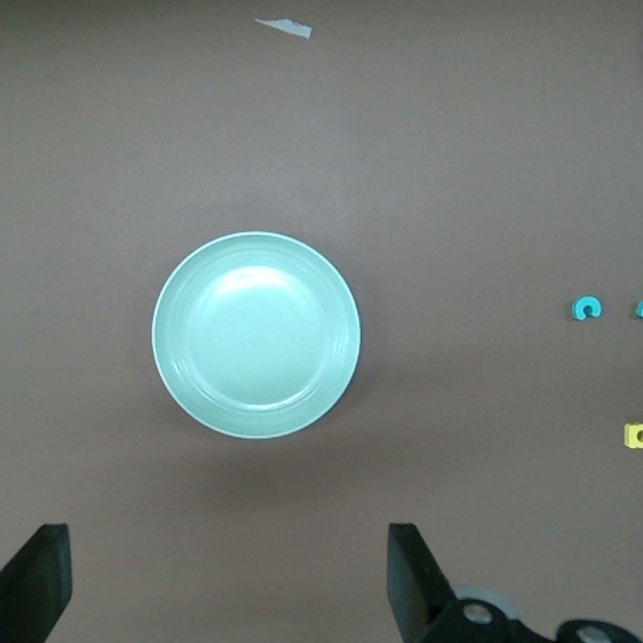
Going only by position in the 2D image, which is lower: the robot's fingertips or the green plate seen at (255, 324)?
The robot's fingertips.

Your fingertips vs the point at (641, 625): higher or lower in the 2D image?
Higher.

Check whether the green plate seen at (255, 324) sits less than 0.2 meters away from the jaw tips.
No.

